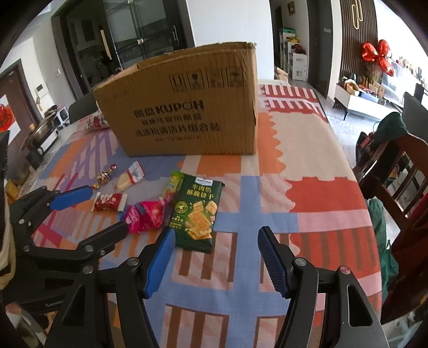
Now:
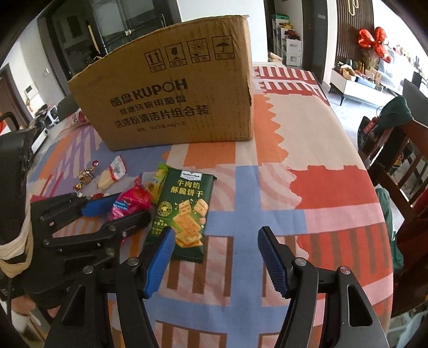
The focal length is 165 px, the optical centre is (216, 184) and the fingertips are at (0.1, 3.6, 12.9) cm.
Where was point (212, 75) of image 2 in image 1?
[224, 99]
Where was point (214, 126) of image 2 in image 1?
[223, 141]
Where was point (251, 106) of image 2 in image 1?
[255, 126]
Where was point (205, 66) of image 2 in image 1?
[219, 91]
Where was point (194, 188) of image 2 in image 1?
[206, 192]
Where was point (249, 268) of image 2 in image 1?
[250, 259]
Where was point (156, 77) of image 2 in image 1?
[177, 96]
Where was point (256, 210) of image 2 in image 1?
[257, 212]
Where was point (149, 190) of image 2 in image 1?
[166, 194]
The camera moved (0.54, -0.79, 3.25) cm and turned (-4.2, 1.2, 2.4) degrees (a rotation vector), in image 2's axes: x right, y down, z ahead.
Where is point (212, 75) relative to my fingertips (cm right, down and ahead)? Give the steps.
In image 1: (224, 99)
Lens distortion: too large to triangulate
Depth ≈ 12.6 cm
Right of the camera ≈ -0.4 cm
Down from the camera ≈ -9.9 cm
From the fingertips = (right, down, depth) - fingertips = (-0.4, -9.9, 12.6) - (0.1, 3.6, 12.9) = (-0.5, -13.5, -0.3) cm
Is that point where the fingertips would close? no
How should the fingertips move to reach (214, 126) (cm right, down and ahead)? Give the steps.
In image 1: (223, 141)
Lens distortion: small
Corrected for the turn = (223, 141) rotated by (4.2, -1.2, -2.4) degrees = (218, 128)
Disparity in x = 218 - 214 = 4 px, too small to triangulate
Depth ≈ 18.2 cm
Right of the camera ≈ -0.3 cm
Down from the camera ≈ -6.6 cm
From the fingertips = (right, down, depth) - fingertips = (-0.3, -6.6, 18.2) - (0.1, 3.6, 12.9) = (-0.4, -10.2, 5.3) cm
Is that point where the fingertips would close? no
